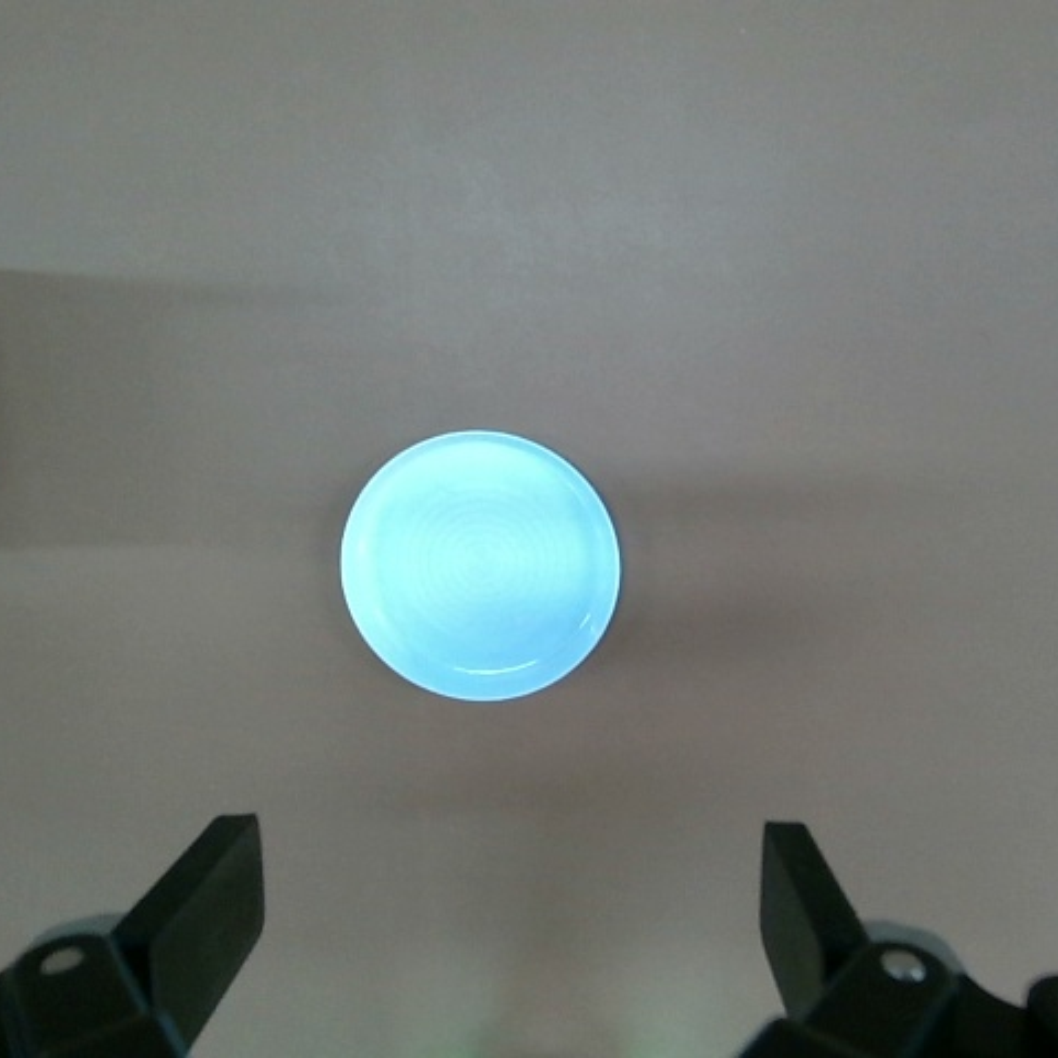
the plate physical width:
18.8 cm
